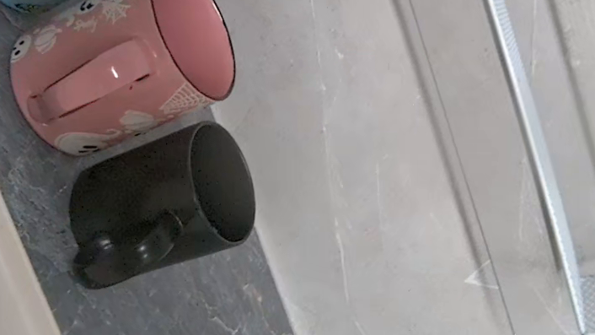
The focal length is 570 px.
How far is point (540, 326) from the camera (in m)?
0.595
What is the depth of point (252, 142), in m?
0.627
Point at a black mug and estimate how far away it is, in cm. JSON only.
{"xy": [163, 204], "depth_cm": 34.9}
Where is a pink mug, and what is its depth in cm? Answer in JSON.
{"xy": [123, 60], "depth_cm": 29.1}
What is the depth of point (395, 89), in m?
0.575
